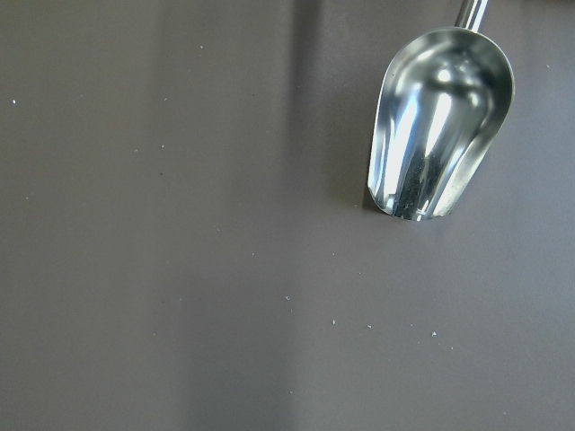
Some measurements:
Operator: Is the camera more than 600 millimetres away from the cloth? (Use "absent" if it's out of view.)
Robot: absent
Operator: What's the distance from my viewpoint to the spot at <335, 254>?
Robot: 345 millimetres
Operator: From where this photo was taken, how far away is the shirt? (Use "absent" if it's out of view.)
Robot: absent
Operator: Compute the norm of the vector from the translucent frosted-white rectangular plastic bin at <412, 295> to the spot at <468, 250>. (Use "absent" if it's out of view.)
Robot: absent
